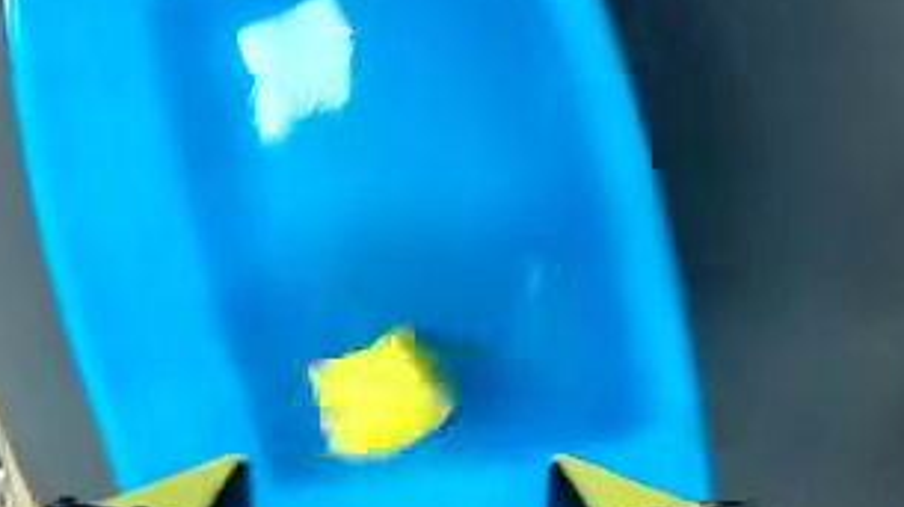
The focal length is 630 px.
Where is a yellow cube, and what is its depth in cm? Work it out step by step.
Pixel: (383, 395)
Edges: (359, 350), (403, 451)
Size in pixels = sqrt((403 - 359)^2 + (451 - 350)^2) = 110 px
Actual size ≈ 3.4 cm
Depth = focal length * actual size / size in pixels = 630 * 3.4 / 110 = 19.5 cm
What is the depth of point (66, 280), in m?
0.176
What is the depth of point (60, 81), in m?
0.186
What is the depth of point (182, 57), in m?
0.232
